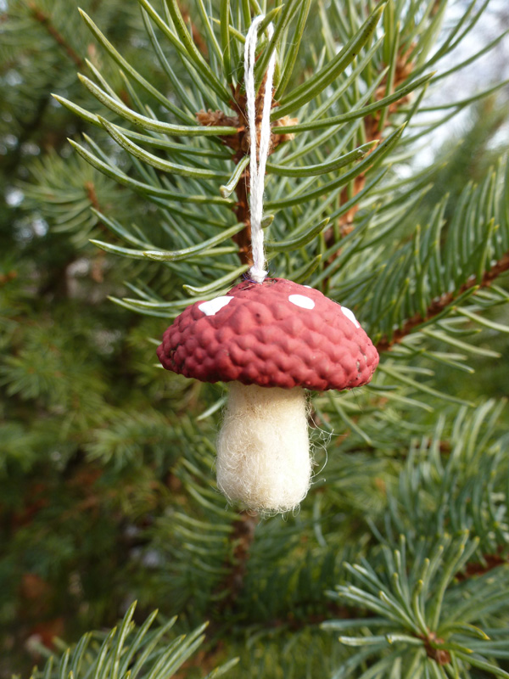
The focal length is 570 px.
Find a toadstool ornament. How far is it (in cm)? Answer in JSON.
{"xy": [269, 378], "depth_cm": 11.0}
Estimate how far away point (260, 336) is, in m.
0.11
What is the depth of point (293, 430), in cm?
12.8
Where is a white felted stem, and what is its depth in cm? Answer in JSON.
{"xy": [265, 448], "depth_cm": 12.5}
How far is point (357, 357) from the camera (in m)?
0.12
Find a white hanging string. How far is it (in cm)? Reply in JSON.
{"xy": [265, 144], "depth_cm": 11.4}
